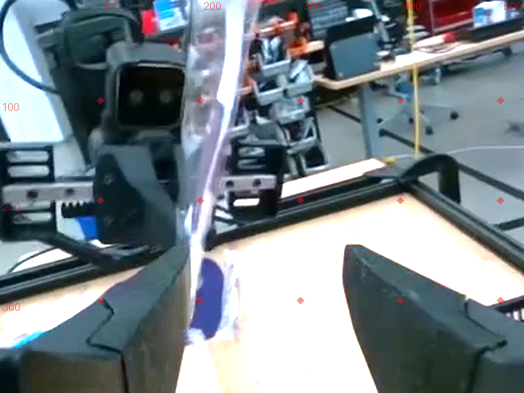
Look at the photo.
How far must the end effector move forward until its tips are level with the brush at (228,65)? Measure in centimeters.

Around 7.4 cm

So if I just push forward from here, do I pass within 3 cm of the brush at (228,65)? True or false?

False

